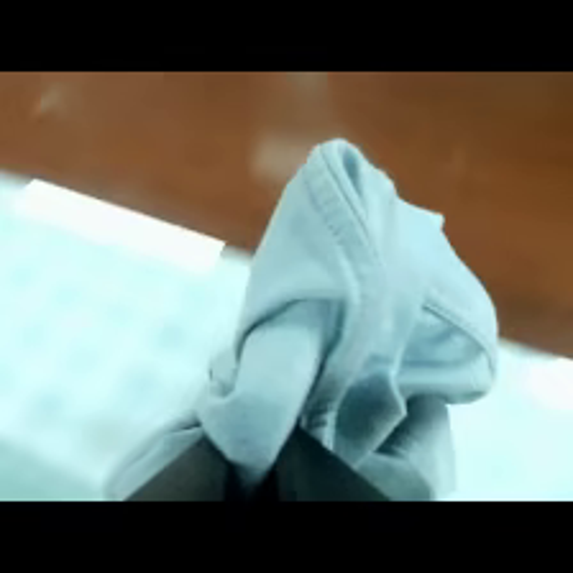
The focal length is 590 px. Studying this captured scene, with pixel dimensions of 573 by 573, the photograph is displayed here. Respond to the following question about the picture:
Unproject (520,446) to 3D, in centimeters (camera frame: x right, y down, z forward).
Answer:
(27.6, 13.0, 59.8)

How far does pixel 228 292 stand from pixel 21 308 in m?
0.27

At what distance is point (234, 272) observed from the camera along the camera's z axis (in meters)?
0.75

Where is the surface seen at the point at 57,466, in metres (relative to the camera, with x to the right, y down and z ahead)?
(-0.205, 0.159, 0.629)

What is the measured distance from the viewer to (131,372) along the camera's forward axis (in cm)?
69.0

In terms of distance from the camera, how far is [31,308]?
746 mm

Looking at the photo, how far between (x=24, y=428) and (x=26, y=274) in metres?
0.22

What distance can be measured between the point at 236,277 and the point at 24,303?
0.27 m

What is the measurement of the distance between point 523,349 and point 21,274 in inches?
24.61

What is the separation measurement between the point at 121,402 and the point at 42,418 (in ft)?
0.30

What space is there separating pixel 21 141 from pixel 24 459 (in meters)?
0.50

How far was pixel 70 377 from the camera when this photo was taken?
69.1 cm

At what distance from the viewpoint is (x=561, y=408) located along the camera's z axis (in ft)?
2.03

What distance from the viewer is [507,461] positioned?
59.0 centimetres

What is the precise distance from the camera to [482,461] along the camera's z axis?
1.936 feet

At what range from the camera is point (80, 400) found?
26.56 inches

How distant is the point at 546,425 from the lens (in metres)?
0.61

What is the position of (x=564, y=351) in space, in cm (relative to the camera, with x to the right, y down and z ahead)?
(35.3, 3.7, 65.8)
